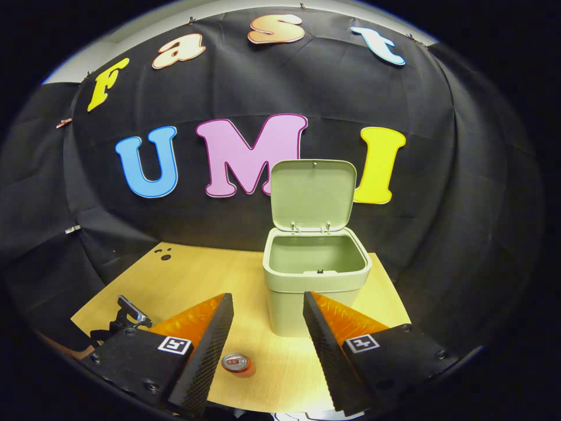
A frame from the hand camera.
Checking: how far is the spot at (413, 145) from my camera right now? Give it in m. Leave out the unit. 0.474
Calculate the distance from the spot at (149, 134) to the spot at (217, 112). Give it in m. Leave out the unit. 0.281
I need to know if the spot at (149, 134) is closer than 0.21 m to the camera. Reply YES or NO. NO
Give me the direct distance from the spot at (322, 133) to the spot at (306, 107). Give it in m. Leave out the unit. 0.098
